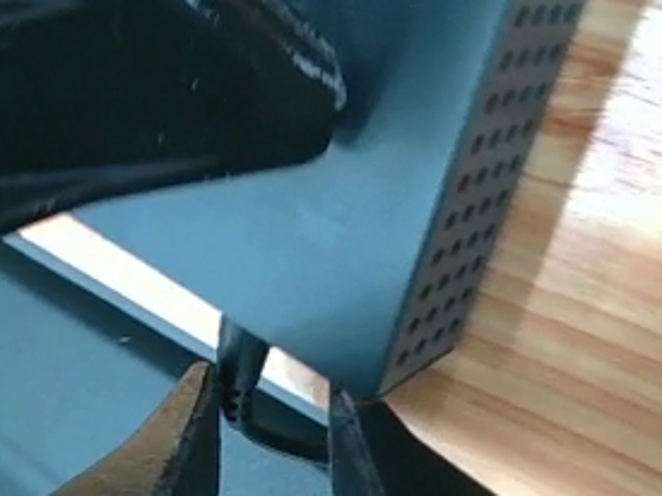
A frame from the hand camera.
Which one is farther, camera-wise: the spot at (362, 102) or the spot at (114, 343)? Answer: spot at (114, 343)
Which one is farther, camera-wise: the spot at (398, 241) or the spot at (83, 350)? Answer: spot at (83, 350)
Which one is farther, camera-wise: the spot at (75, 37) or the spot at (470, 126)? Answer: spot at (470, 126)
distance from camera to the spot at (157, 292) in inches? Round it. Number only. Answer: 7
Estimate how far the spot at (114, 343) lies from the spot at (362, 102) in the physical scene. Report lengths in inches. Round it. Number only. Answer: 4
